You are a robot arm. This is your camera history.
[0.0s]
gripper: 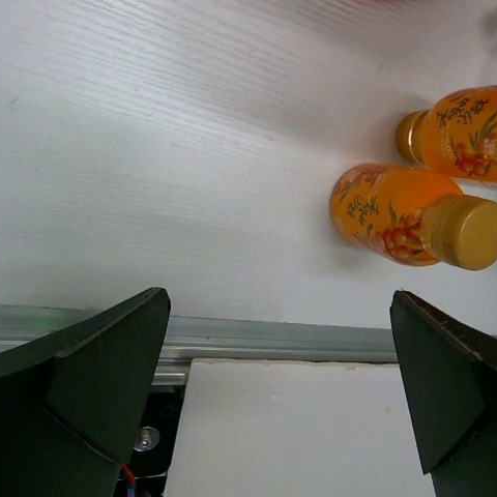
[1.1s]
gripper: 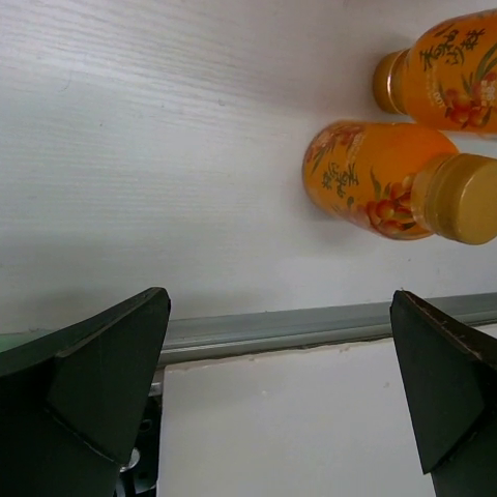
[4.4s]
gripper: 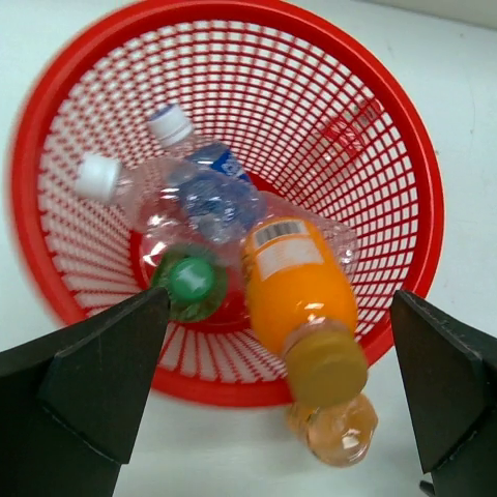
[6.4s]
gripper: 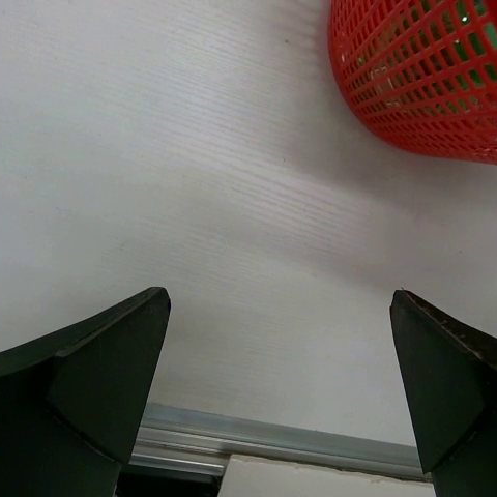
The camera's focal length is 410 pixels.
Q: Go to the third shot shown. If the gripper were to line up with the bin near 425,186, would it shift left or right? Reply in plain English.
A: Looks like right.
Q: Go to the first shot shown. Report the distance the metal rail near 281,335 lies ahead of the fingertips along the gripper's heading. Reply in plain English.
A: Roughly 2.8 inches ahead of the tips.
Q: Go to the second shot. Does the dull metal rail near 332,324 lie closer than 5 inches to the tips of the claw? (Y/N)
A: N
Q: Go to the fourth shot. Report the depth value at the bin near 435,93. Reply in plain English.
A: Roughly 7.2 inches from the viewpoint.
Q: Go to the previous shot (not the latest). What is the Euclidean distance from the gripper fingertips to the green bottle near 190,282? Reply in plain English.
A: roughly 6.4 inches
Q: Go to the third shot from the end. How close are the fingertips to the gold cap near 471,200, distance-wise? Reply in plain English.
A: Roughly 3.6 inches.
